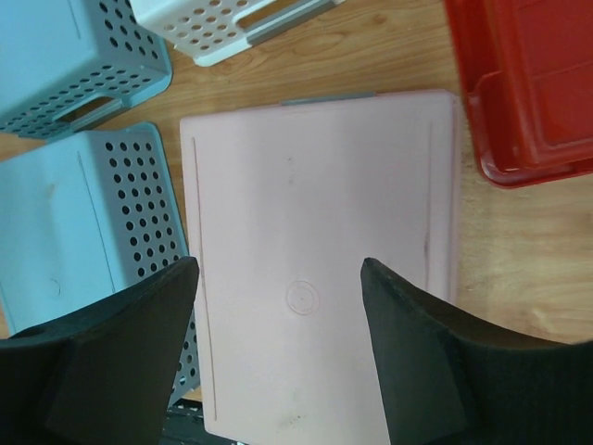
If the jaws kept going straight ahead, would they pass within 3 cm of the pink basket at (314,185)? Answer yes or no.
Answer:
No
Would moving the gripper 18 cm in its pointing direction leave it still before the pink basket at (314,185)? Answer yes or no.
Answer:
No
